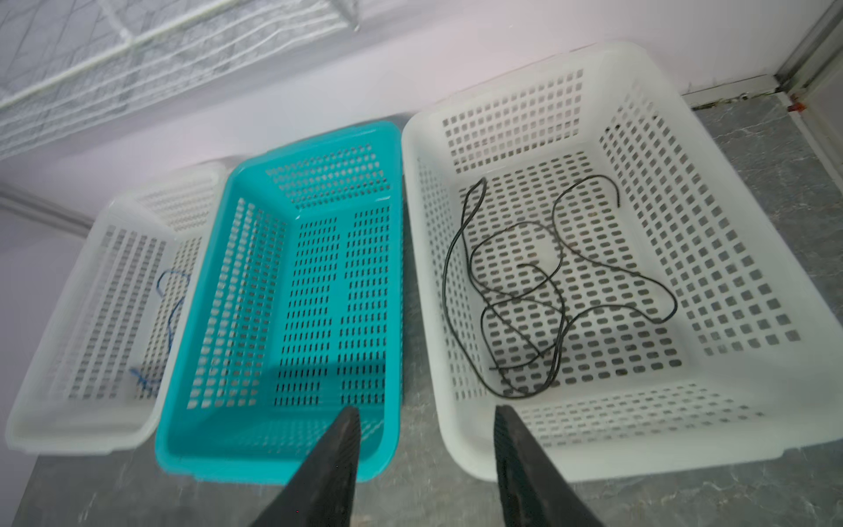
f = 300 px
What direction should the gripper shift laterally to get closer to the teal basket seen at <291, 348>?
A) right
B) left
B
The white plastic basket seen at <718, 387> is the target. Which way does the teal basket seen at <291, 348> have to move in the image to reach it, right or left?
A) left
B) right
B
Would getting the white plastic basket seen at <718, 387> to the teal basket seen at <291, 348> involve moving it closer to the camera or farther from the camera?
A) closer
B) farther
B
